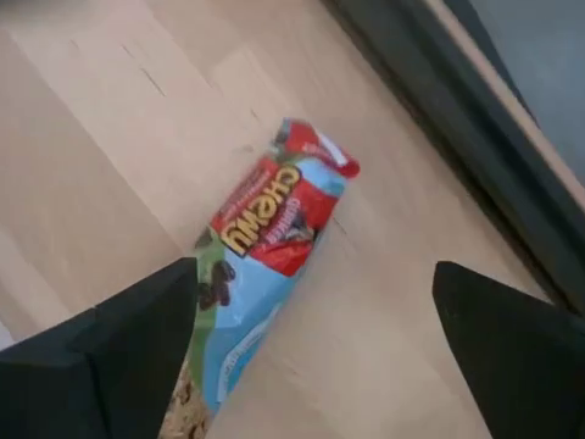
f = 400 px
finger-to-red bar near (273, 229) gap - 1 inch
